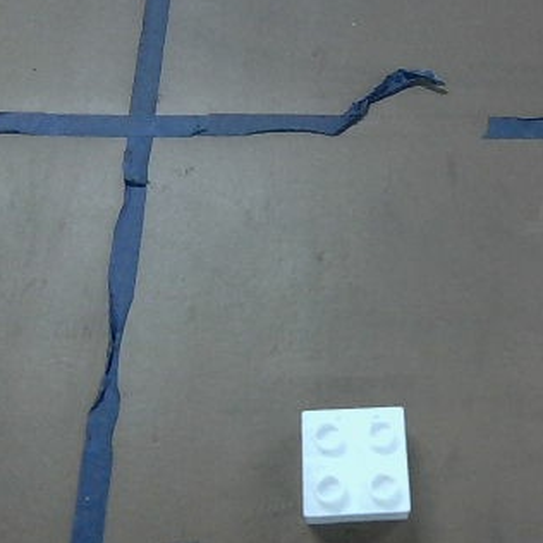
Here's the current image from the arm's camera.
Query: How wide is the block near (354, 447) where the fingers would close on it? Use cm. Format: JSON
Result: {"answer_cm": 3.1}
